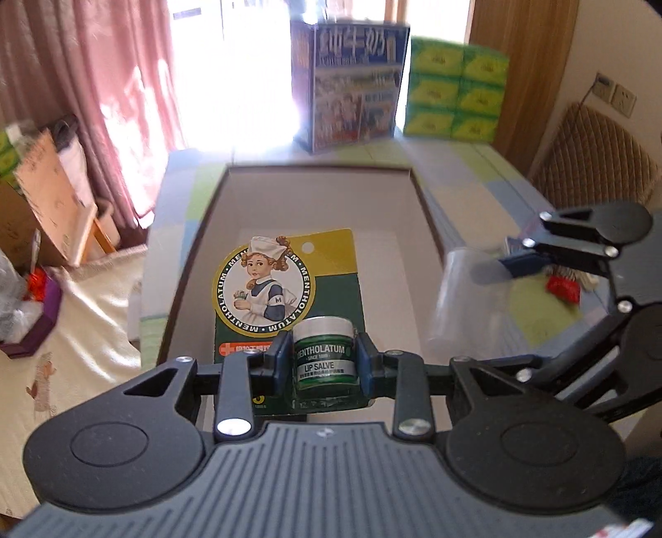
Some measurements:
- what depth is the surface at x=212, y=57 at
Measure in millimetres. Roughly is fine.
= 1233
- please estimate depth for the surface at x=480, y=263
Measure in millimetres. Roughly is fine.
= 179
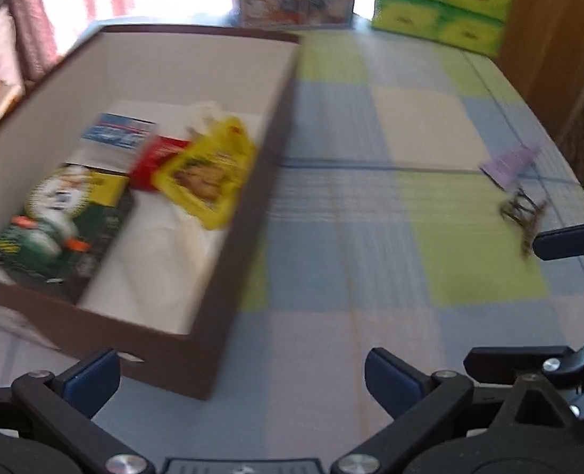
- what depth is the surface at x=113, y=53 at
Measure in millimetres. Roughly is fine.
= 416
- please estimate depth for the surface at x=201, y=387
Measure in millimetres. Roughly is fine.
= 239
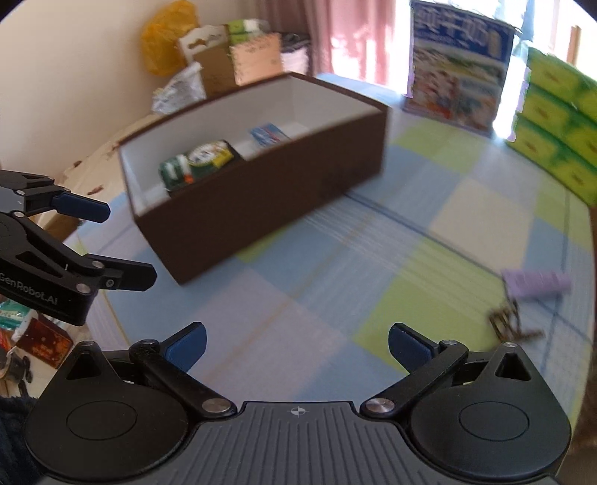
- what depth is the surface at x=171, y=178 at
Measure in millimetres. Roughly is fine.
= 361
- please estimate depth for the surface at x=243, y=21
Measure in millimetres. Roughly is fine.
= 1061
